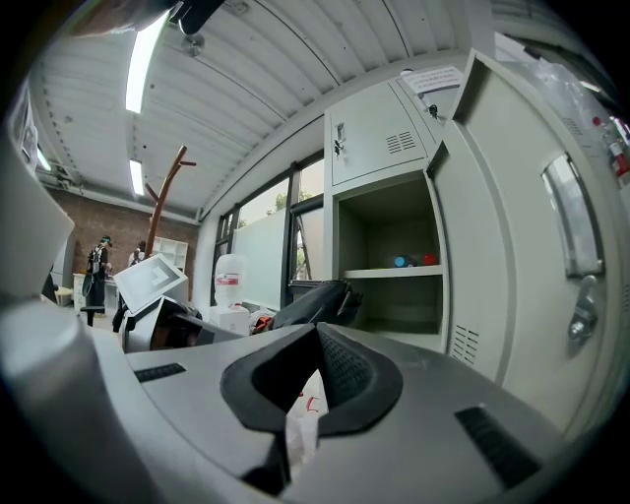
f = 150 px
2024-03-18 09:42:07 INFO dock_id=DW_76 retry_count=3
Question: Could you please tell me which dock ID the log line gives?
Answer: The dock ID is DW_76.

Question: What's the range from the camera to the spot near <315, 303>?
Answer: 168 millimeters.

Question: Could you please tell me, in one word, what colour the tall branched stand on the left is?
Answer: Brown

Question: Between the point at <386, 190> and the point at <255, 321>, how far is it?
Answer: 1486 millimeters.

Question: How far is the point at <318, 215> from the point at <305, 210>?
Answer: 151 millimeters.

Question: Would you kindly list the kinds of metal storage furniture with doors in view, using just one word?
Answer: Lockers

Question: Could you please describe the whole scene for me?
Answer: This is an indoor room with a ribbed white ceiling, strip lights and windows along one wall. A light grey metal locker unit stands on the right with a door open, showing a shelf with small blue and red items on it. People in dark clothing are in the background on the left, near a brick-coloured wall.

